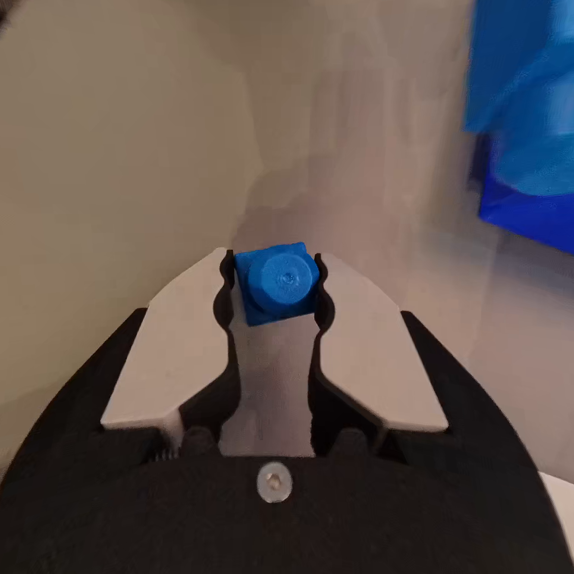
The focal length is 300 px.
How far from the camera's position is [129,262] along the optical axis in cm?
16.6

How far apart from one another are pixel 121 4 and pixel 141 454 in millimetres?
260

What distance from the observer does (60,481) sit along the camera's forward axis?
0.175 feet

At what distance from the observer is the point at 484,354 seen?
0.677ft

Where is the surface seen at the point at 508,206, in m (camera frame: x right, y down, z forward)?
(0.134, -0.050, 0.187)

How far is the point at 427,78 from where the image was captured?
0.736ft

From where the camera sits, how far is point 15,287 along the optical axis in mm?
153

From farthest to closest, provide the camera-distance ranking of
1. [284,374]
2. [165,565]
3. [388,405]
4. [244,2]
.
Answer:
[244,2], [284,374], [388,405], [165,565]

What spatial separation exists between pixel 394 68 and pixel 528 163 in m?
0.204

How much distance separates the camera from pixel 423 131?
0.716 feet

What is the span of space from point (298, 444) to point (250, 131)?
0.193 metres

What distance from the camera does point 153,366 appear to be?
7.4 cm

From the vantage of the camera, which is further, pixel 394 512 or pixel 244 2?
pixel 244 2

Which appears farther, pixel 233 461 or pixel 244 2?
pixel 244 2

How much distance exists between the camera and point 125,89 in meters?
0.176

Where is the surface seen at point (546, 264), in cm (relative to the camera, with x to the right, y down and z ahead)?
(18.7, -1.7, 22.6)

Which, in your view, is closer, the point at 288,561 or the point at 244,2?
the point at 288,561

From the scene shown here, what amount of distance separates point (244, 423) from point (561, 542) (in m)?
0.141

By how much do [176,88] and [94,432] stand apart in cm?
20.1

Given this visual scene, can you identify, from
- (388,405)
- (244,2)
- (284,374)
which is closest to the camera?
(388,405)

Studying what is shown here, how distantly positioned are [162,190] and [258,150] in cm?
6.6

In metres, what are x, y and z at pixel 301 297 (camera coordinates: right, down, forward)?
(0.005, 0.003, 0.107)

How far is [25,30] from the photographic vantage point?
166 millimetres
